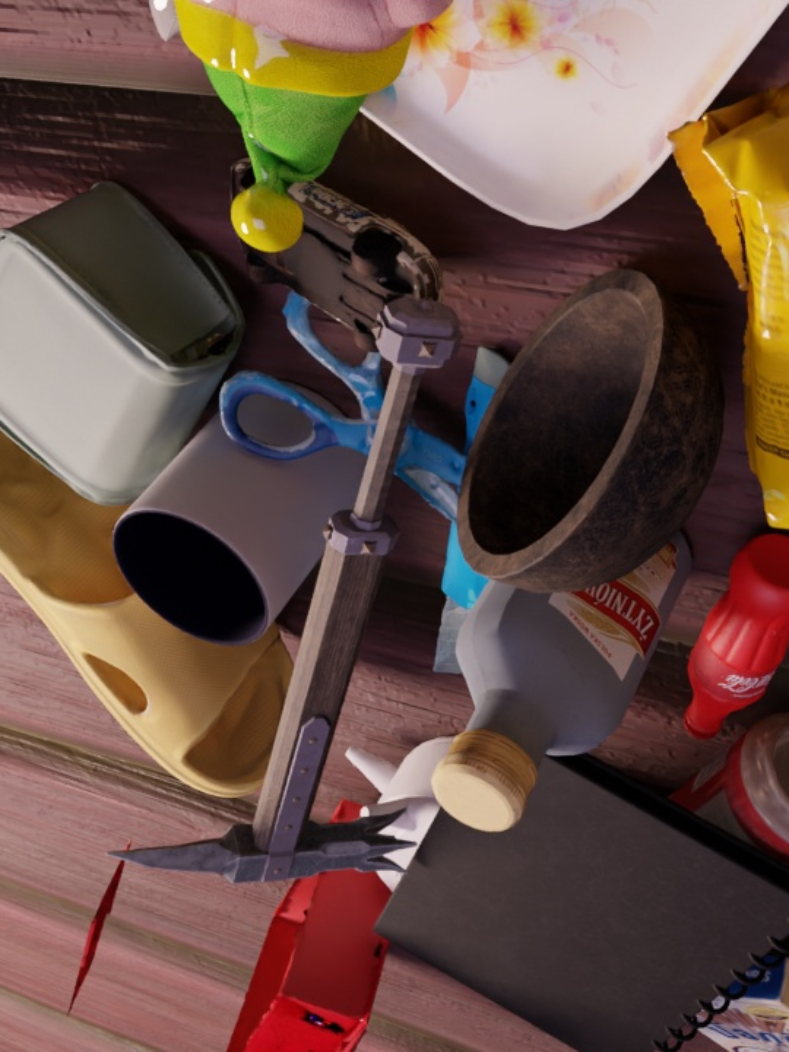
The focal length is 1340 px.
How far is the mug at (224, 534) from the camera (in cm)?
61.9
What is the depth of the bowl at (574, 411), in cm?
48.9
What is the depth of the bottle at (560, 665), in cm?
52.8
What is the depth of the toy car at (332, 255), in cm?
52.7
